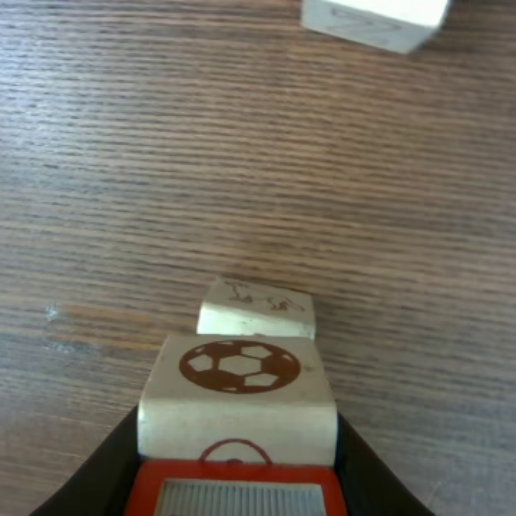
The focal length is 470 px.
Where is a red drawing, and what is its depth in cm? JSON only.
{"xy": [230, 366], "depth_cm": 8.7}
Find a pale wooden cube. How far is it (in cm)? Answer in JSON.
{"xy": [235, 403], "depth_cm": 7.5}
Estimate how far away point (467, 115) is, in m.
0.131
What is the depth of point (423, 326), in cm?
14.7
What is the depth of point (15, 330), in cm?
16.4
